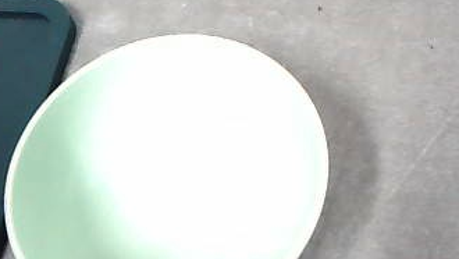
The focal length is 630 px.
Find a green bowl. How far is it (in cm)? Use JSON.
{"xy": [167, 181], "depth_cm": 32.0}
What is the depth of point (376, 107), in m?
0.316
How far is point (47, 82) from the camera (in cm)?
35.2
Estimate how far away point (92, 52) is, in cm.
36.7
